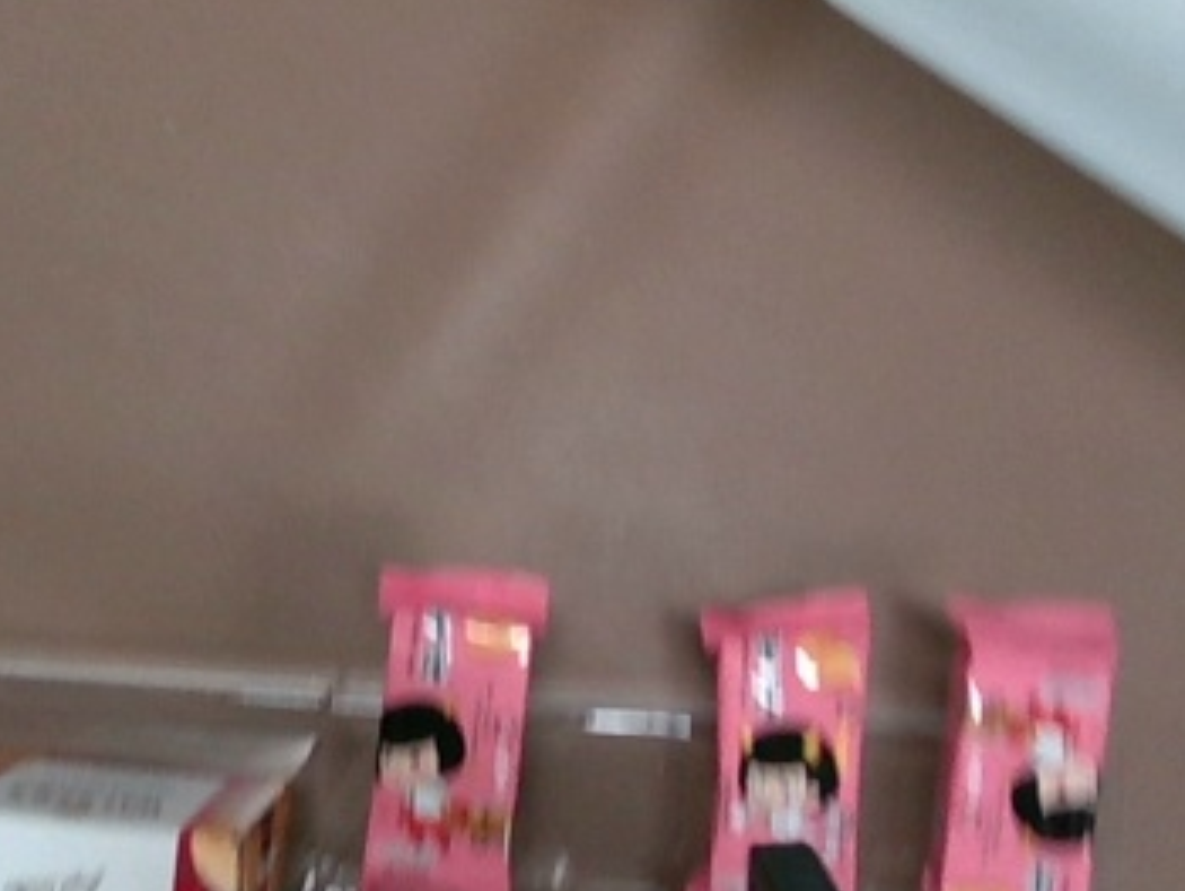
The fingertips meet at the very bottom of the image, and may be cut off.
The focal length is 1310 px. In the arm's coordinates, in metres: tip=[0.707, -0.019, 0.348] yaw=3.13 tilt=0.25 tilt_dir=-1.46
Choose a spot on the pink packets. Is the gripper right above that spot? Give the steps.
Pink packets: pixel (455, 753)
Spot straight below the gripper: (468, 674)
Error right in the picture ≈ -0.005 m
Error up in the picture ≈ -0.026 m
Picture right, in the arm's axes = (cos(yaw), sin(yaw)) = (cos(3.13), sin(3.13)) = (-1.000, 0.012)
Picture up, in the arm's axes = (-sin(yaw), cos(yaw)) = (-0.012, -1.000)
Move = error right × picture right + error up × picture up = -0.005 × (-1.000, 0.012) + (-0.026) × (-0.012, -1.000) = (0.005, 0.026) m
New position = tip + move = (0.707, -0.019) + (0.005, 0.026) = (0.712, 0.007) m
Distance to move = √(0.005² + 0.026²) = 0.026 m
Lined up (within 0.02 m)? 0.026 ≥ 0.02, so no
